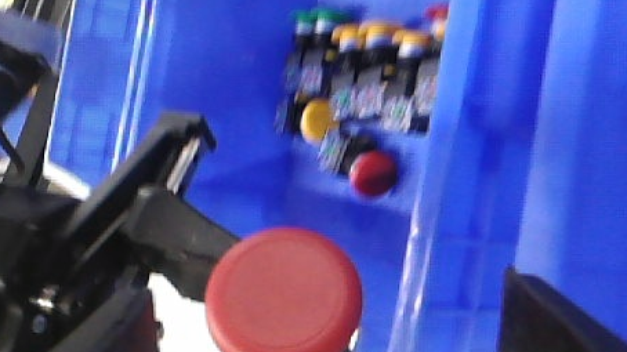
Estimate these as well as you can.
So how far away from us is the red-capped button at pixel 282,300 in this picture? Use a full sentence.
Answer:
The red-capped button at pixel 282,300 is at a depth of 17.2 cm.
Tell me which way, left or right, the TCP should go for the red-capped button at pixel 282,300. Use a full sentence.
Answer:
The red-capped button at pixel 282,300 lies to the gripper's left.
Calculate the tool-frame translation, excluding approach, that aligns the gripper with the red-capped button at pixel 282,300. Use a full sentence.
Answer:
The sideways and vertical offset from the gripper's axis to the red-capped button at pixel 282,300 is 1.0 cm to the left and 2.5 cm down.
